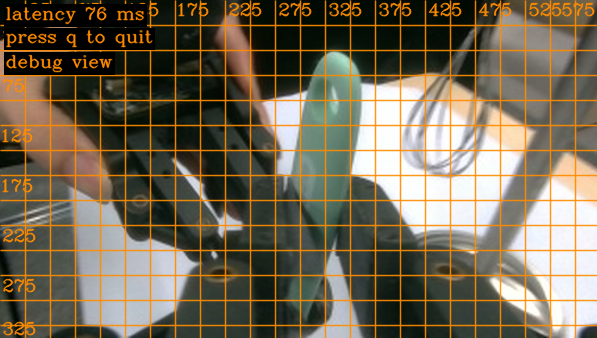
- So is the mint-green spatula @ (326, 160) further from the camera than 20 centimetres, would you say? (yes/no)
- No.
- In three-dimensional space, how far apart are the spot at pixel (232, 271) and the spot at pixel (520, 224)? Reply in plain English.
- distance from the spot at pixel (232, 271) to the spot at pixel (520, 224) is roughly 26.1 centimetres
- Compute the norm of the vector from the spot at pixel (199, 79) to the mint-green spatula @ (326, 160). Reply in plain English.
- As the crow flies, the spot at pixel (199, 79) to the mint-green spatula @ (326, 160) is 10.6 centimetres.
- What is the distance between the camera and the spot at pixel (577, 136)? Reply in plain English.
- The z-distance from the camera to the spot at pixel (577, 136) is 176.1 centimetres.
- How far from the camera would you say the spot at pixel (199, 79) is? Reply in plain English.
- The camera is separated from the spot at pixel (199, 79) by 17.8 centimetres.
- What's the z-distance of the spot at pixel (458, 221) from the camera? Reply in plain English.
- As far as I can tell, the spot at pixel (458, 221) is 41.9 centimetres from the camera.
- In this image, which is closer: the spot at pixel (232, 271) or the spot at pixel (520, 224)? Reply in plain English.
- In the depth comparison of the spot at pixel (232, 271) and the spot at pixel (520, 224), the closer one is the spot at pixel (232, 271).
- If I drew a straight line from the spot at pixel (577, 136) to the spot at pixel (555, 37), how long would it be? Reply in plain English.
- The distance from the spot at pixel (577, 136) to the spot at pixel (555, 37) is 104.9 centimetres.
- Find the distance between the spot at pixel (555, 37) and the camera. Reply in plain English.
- As far as I can tell, the spot at pixel (555, 37) is 250.7 centimetres from the camera.
